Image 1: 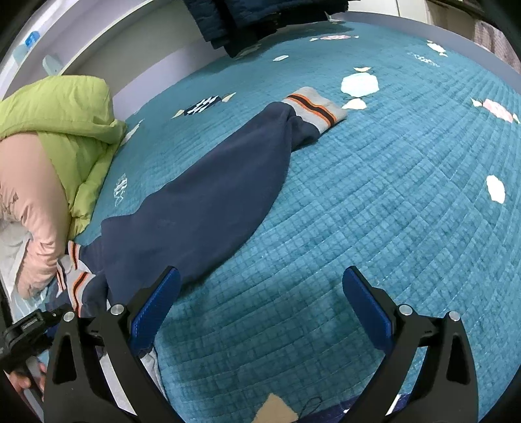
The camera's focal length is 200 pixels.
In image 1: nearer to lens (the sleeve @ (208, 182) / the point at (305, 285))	the point at (305, 285)
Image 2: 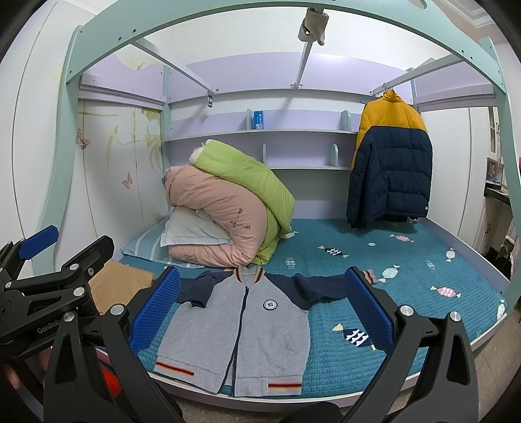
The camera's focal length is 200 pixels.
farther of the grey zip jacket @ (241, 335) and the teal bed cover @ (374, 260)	the teal bed cover
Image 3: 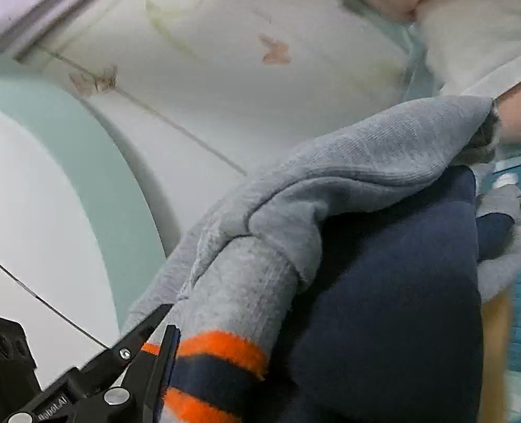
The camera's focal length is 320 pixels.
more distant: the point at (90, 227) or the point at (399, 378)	the point at (90, 227)
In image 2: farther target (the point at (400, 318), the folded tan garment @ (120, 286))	the folded tan garment @ (120, 286)
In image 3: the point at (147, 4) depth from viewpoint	64.1 centimetres
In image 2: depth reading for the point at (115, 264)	59.2 centimetres
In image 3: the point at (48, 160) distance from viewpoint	46.9 centimetres
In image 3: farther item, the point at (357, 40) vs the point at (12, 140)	the point at (357, 40)
